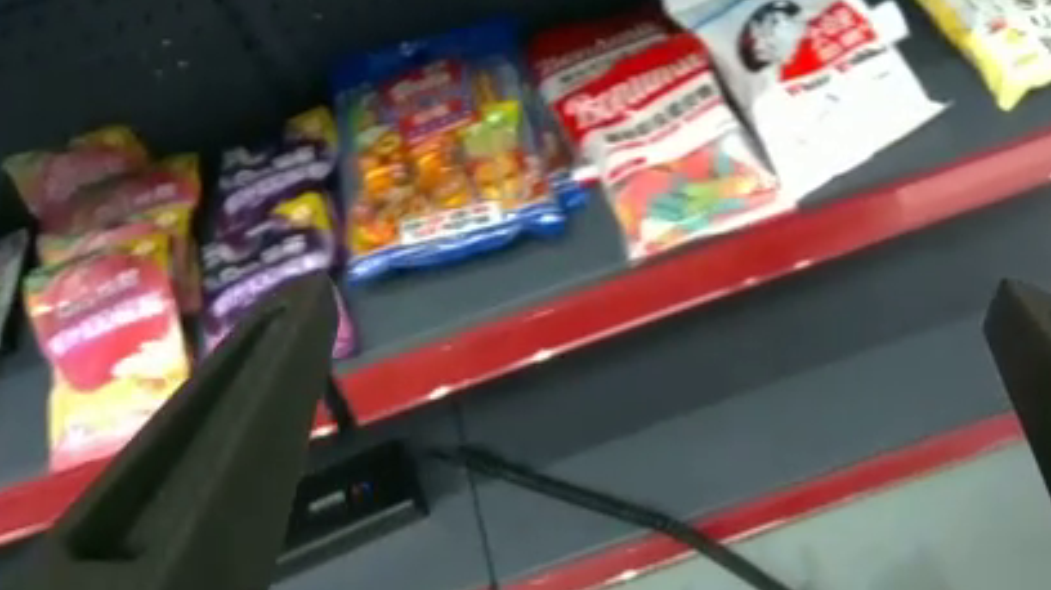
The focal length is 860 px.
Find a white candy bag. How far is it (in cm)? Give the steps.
Pixel: (807, 60)
Edges: (729, 91), (865, 1)
Apparent size = √((865 - 729)² + (91 - 1)²) = 163 px
True size ≈ 12.9 cm
Distance from the camera = focal length · true size / apparent size = 860 · 12.9 / 163 = 68.1 cm
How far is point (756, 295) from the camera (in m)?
1.048
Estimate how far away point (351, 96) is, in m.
0.714
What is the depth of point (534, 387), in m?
1.029
